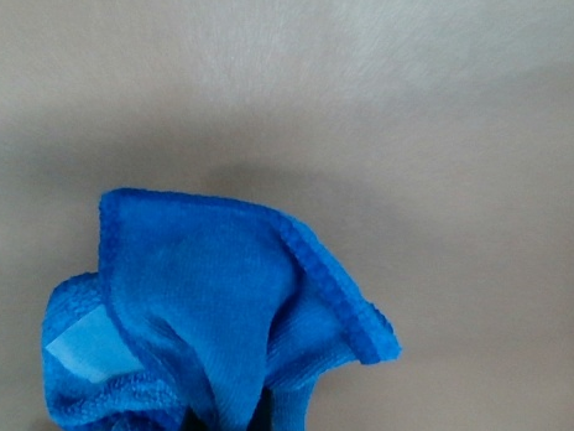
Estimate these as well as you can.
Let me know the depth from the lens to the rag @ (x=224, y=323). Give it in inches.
~5.2 in

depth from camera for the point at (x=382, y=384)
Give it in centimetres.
~19.8 cm

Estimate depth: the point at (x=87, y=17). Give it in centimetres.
~15.5 cm

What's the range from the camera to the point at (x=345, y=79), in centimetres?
~16.7 cm

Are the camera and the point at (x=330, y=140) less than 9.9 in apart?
yep

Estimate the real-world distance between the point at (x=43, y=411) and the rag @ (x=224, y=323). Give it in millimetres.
~114 mm

